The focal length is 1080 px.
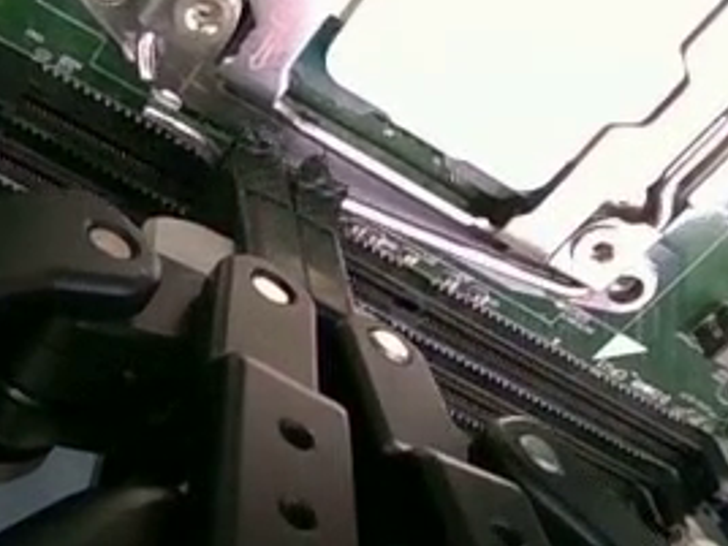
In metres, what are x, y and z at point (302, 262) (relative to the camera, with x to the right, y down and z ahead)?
(-0.008, -0.001, 0.131)

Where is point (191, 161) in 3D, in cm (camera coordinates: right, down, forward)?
(-2.5, -1.6, 15.7)

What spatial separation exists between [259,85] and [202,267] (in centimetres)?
3.4

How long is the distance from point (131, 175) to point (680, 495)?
0.111 metres

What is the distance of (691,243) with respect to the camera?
6.95 inches

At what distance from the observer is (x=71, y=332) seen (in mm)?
102

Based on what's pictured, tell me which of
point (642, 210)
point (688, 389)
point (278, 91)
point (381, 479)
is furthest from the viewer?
point (688, 389)

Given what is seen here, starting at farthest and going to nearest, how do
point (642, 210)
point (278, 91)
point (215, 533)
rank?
point (642, 210) → point (278, 91) → point (215, 533)

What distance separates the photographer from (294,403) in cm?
9.6

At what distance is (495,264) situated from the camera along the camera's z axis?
173mm

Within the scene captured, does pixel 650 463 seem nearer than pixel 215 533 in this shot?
No

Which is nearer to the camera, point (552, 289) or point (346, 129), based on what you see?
point (346, 129)

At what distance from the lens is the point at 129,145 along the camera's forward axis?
0.504 feet

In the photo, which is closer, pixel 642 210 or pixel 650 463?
pixel 642 210

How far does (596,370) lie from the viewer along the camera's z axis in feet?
0.626

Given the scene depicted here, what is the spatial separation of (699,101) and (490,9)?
0.111 ft

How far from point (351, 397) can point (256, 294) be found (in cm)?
1.5

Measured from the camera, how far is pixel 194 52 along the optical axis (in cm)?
14.5

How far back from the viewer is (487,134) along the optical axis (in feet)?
0.502

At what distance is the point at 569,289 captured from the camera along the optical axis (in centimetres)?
17.8

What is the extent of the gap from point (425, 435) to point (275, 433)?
0.081ft

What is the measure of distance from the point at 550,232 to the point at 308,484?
0.088 m

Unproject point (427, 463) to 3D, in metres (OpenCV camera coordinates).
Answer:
(0.006, 0.017, 0.101)
